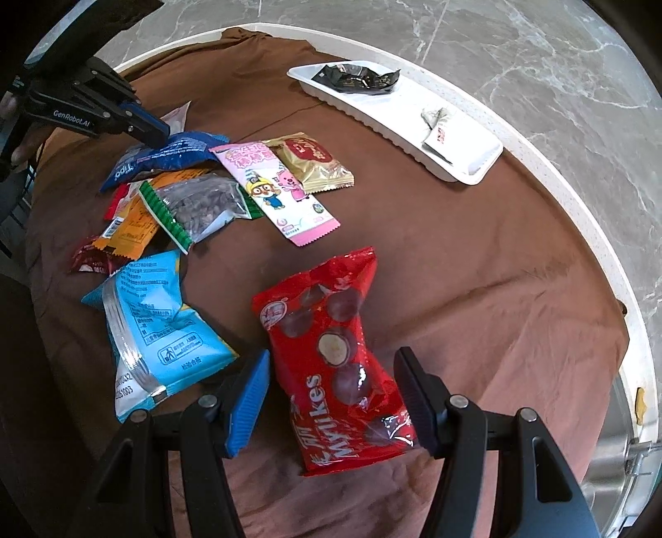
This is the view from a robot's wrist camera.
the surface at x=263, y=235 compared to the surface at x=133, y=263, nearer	surface at x=133, y=263
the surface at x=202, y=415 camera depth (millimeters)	62
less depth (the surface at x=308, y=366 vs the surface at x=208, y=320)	surface at x=308, y=366
